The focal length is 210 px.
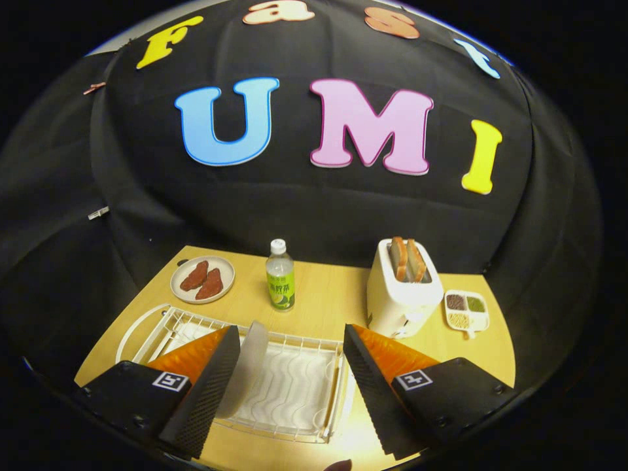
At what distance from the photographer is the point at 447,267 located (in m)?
0.740

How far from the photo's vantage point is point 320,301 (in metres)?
0.503

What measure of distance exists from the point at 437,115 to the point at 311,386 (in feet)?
2.624

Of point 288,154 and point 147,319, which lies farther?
point 288,154

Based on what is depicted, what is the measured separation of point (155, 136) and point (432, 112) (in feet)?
2.813

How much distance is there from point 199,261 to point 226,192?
0.853ft

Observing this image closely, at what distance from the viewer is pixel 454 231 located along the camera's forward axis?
652 millimetres

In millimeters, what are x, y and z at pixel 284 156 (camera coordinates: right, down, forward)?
(-75, -250, 545)

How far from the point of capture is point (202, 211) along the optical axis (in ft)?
2.144

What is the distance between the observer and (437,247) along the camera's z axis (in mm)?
692

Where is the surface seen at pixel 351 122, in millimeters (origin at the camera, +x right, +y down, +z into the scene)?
(105, -341, 483)

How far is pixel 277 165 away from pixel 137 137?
0.551 m

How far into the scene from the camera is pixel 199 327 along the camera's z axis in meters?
0.376

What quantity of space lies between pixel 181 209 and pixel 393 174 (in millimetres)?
707

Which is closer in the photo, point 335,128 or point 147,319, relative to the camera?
point 147,319

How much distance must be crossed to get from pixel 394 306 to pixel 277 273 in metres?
0.229

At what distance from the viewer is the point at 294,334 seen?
0.411 m

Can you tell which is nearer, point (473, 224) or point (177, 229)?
point (473, 224)

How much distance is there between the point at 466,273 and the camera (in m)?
0.761

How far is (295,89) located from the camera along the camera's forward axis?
0.435m

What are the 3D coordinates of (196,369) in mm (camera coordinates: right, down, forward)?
(-59, 80, 77)

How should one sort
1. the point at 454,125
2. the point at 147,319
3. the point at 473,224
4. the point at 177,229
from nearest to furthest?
the point at 147,319
the point at 454,125
the point at 473,224
the point at 177,229

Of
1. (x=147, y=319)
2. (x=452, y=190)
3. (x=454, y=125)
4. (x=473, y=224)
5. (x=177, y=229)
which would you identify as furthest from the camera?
(x=177, y=229)
